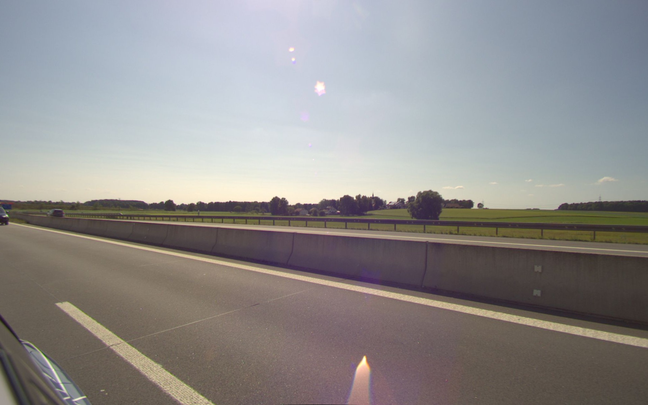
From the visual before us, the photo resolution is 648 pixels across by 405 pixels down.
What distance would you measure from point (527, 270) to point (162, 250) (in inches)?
427

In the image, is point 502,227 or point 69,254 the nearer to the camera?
point 69,254

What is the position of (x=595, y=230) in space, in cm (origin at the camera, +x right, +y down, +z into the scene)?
(1216, 125, 1482)

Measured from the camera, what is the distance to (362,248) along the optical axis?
700cm

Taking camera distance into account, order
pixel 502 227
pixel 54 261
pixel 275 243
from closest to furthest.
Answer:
1. pixel 275 243
2. pixel 54 261
3. pixel 502 227

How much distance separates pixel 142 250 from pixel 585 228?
18.4 m

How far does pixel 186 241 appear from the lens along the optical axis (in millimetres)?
11869

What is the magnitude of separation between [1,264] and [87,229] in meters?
11.8

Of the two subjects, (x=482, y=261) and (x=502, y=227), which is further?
(x=502, y=227)

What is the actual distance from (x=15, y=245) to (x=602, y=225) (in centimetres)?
2480

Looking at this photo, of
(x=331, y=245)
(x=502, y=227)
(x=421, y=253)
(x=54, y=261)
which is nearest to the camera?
(x=421, y=253)

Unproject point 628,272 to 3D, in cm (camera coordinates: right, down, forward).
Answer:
(396, 88, 431)

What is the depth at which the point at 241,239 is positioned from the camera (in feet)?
32.1

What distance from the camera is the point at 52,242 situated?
1507 centimetres

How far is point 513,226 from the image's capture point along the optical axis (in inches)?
667

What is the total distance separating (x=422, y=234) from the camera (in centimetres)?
1931

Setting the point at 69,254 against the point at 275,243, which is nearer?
the point at 275,243

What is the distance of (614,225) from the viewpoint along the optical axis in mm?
14417

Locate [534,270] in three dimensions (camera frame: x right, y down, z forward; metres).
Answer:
(3.19, 1.00, 4.98)

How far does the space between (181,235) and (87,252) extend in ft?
9.60

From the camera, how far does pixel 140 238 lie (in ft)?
46.8

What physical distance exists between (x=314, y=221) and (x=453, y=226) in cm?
1053

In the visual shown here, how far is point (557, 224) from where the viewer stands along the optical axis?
15.7m
